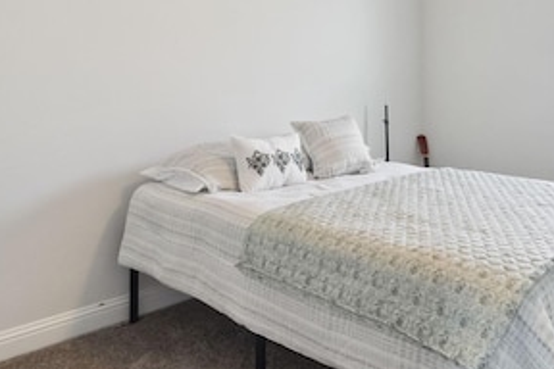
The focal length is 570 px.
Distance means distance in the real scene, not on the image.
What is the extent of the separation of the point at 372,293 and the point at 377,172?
5.11ft

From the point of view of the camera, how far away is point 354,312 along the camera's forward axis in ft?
6.33

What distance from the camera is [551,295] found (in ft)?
5.68

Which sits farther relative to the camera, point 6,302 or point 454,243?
point 6,302

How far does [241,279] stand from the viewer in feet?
7.80

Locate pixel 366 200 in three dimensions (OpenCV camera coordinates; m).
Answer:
(0.41, 0.06, 2.55)

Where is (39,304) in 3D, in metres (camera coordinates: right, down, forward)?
(-1.11, 0.54, 2.85)

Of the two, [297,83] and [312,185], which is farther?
[297,83]

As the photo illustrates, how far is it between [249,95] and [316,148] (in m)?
0.56

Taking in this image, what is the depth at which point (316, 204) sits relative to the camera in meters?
2.47

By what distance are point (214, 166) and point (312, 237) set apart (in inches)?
36.0

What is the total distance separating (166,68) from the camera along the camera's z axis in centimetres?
308

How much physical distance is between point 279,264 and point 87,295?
1.27 meters

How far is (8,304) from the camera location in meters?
2.76

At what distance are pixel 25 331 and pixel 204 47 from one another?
167cm

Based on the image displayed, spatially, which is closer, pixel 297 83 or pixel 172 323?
pixel 172 323

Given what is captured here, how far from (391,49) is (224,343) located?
2.58 meters

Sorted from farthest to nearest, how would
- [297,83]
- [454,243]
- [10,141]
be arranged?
[297,83] > [10,141] > [454,243]

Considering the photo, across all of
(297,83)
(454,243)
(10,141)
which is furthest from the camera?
(297,83)

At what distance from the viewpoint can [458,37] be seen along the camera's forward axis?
4.28 meters

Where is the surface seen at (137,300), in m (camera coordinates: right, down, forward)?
(-0.71, 0.58, 3.12)

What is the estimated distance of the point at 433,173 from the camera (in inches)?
124

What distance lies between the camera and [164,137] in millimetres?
3136
